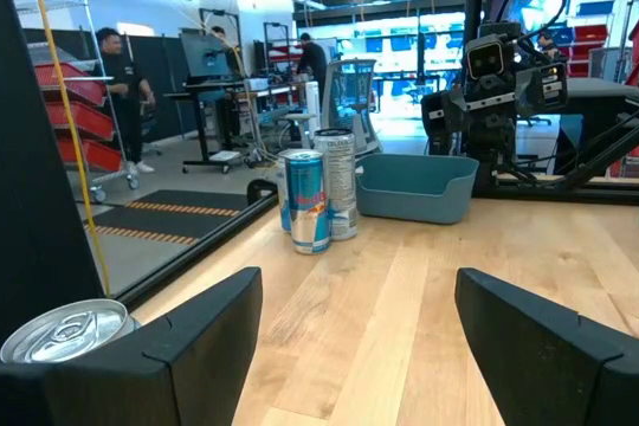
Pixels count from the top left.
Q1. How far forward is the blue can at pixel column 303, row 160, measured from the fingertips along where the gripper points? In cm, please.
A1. Something like 42.3 centimetres.

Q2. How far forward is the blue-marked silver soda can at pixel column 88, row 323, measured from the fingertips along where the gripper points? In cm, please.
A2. Something like 7.3 centimetres.

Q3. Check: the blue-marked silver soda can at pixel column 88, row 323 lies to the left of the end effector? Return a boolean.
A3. true

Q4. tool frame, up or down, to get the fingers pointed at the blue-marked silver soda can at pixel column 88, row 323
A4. It's down.

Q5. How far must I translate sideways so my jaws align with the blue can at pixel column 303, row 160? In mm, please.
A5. About 51 millimetres to the left.

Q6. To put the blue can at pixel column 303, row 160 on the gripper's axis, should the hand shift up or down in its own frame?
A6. It's down.

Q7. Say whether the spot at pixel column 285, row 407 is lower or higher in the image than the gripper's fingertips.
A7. In the image, the spot at pixel column 285, row 407 appears lower than the gripper's fingertips.

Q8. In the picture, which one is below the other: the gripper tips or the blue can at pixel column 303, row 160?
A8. In the picture, the gripper tips are below the blue can at pixel column 303, row 160.

